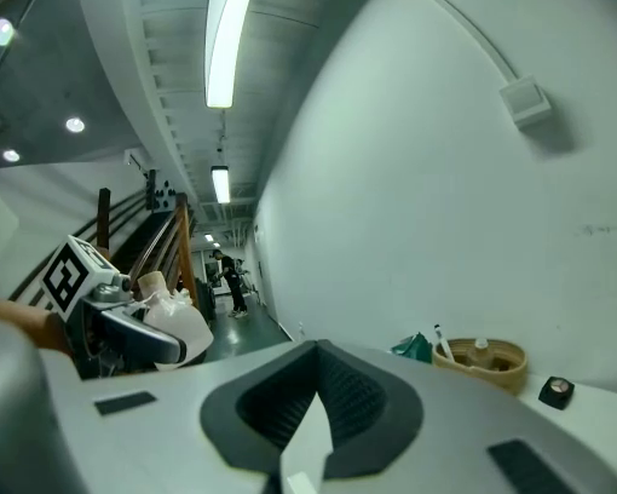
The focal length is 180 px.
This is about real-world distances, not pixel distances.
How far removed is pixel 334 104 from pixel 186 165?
234.5 cm

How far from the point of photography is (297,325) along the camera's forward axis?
6.149ft

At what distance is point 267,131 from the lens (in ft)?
6.30

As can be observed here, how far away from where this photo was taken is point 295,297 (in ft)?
5.80

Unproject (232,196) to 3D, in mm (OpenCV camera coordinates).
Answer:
(-1439, -959, 3286)

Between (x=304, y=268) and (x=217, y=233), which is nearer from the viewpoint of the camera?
(x=304, y=268)

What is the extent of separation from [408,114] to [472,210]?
35.3 cm

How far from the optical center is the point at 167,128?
1392mm

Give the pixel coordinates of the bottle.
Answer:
[169, 311]

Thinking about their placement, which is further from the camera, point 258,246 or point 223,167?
point 258,246

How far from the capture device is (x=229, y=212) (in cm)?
385.3

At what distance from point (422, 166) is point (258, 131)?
2030 mm

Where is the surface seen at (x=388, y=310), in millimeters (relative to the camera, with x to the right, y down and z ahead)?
(309, 244, 644)

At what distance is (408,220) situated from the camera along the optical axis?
532 mm

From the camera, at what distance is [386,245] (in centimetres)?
63.3

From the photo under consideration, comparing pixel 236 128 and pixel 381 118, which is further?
pixel 236 128

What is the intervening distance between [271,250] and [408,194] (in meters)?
2.18

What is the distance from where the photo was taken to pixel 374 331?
2.392 ft
